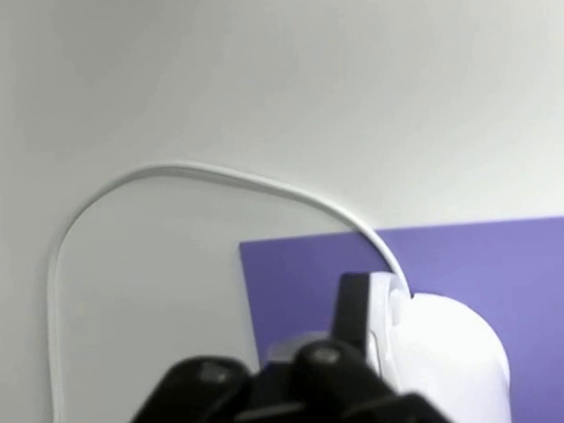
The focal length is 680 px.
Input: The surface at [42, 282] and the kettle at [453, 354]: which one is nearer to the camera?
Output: kettle at [453, 354]
